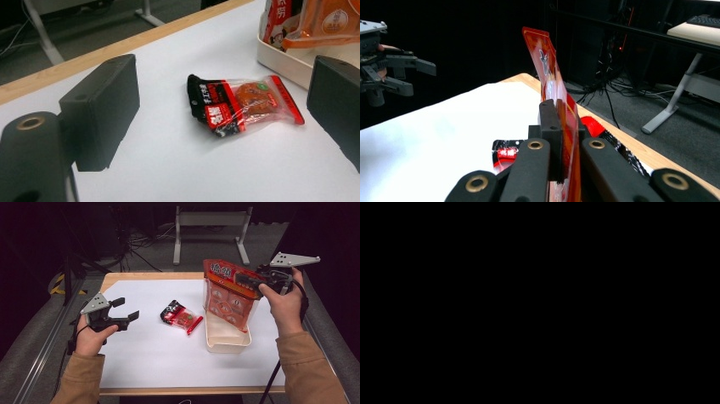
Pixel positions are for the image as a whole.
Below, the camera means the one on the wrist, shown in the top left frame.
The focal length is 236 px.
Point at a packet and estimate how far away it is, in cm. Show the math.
Pixel: (240, 105)
Edges: (190, 105), (295, 105)
Span in pixels = 295 - 190 = 105 px
Physical span ≈ 14.9 cm
Depth = focal length × physical span / span in pixels = 236 × 14.9 / 105 = 33.5 cm
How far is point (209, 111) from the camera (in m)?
0.32
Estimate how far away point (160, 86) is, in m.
0.38
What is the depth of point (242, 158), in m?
0.28
